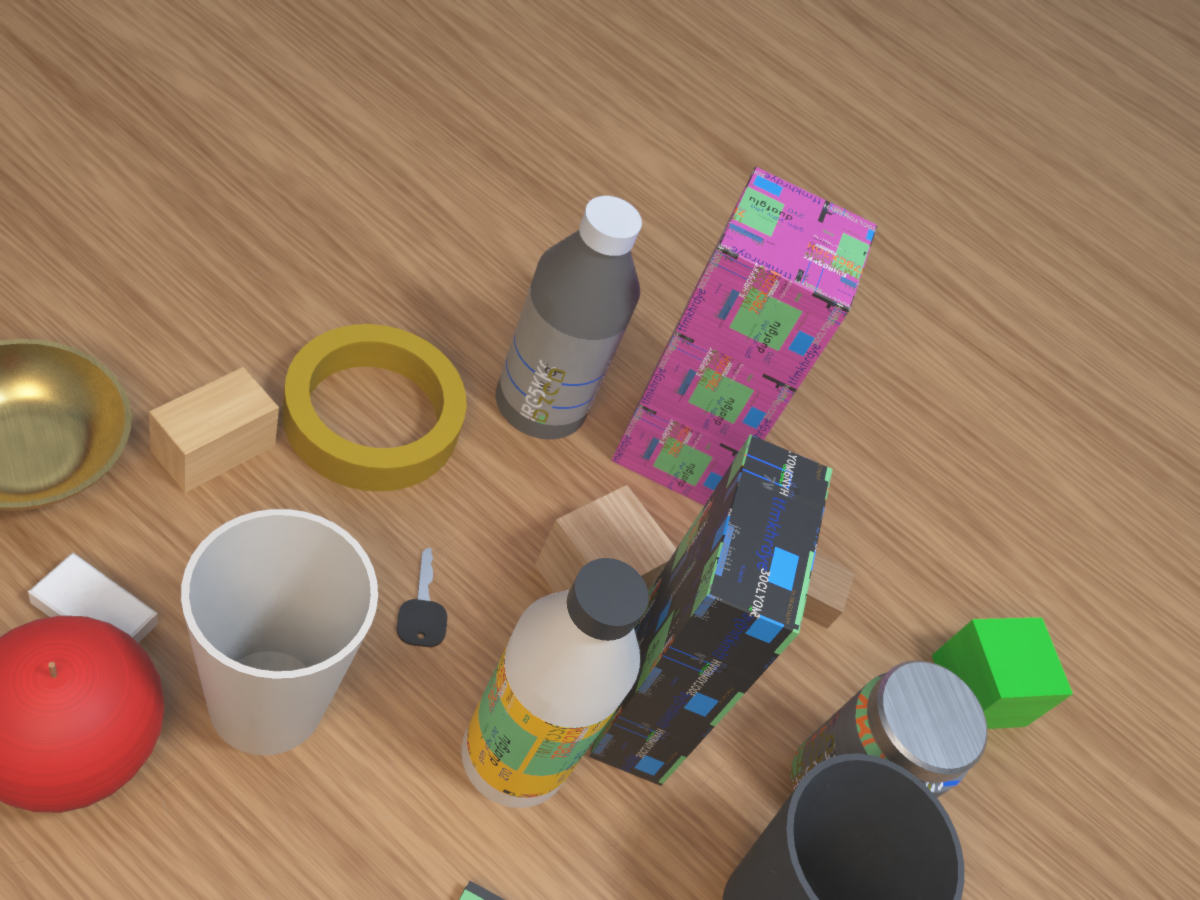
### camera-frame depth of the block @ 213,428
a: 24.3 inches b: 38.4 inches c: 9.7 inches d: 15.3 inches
a

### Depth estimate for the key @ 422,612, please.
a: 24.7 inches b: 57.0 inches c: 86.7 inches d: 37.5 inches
a

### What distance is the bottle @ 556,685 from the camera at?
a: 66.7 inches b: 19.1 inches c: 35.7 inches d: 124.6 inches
b

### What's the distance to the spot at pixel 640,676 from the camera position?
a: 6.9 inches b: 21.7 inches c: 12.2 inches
b

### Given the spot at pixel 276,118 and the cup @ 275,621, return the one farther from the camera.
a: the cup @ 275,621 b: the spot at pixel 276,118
b

